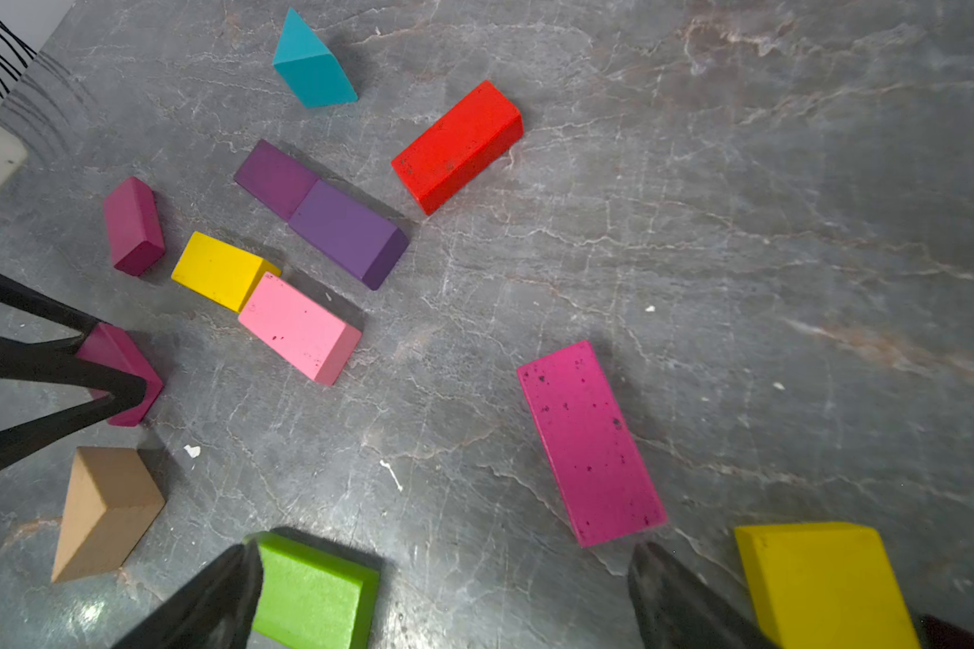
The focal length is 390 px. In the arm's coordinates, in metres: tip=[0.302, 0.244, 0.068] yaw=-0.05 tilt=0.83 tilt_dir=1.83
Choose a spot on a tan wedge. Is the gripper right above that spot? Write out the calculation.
Tan wedge: at (104, 509)
Where the gripper would land: (496, 533)
Gap right in the image ~ -0.173 m
Gap up in the image ~ 0.005 m
Image right, in the arm's axes = (cos(yaw), sin(yaw)) = (cos(-0.05), sin(-0.05)) = (0.999, -0.050)
Image up, in the arm's axes = (-sin(yaw), cos(yaw)) = (0.050, 0.999)
Move = gap right * image right + gap up * image up = -0.173 * (0.999, -0.050) + 0.005 * (0.050, 0.999) = (-0.173, 0.014) m
New position = tip + move = (0.302, 0.244) + (-0.173, 0.014) = (0.129, 0.258) m
Length of the move = sqrt((-0.173)**2 + 0.014**2) = 0.174 m
Lined up (within 0.02 m)? 0.174 >= 0.02, so no
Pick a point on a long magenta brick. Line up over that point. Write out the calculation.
Long magenta brick: at (589, 440)
Where the gripper would land: (496, 533)
Gap right in the image ~ 0.037 m
Gap up in the image ~ 0.030 m
Image right, in the arm's axes = (cos(yaw), sin(yaw)) = (cos(-0.05), sin(-0.05)) = (0.999, -0.050)
Image up, in the arm's axes = (-sin(yaw), cos(yaw)) = (0.050, 0.999)
Move = gap right * image right + gap up * image up = 0.037 * (0.999, -0.050) + 0.030 * (0.050, 0.999) = (0.038, 0.028) m
New position = tip + move = (0.302, 0.244) + (0.038, 0.028) = (0.340, 0.272) m
Length of the move = sqrt(0.038**2 + 0.028**2) = 0.047 m
Lined up to begin with (within 0.02 m)? 0.047 >= 0.02, so no
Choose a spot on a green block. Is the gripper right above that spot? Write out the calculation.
Green block: at (316, 599)
Where the gripper would land: (496, 533)
Gap right in the image ~ -0.069 m
Gap up in the image ~ -0.023 m
Image right, in the arm's axes = (cos(yaw), sin(yaw)) = (cos(-0.05), sin(-0.05)) = (0.999, -0.050)
Image up, in the arm's axes = (-sin(yaw), cos(yaw)) = (0.050, 0.999)
Move = gap right * image right + gap up * image up = -0.069 * (0.999, -0.050) + (-0.023) * (0.050, 0.999) = (-0.070, -0.020) m
New position = tip + move = (0.302, 0.244) + (-0.070, -0.020) = (0.232, 0.224) m
Length of the move = sqrt((-0.070)**2 + (-0.020)**2) = 0.073 m
Lined up (within 0.02 m)? 0.073 >= 0.02, so no
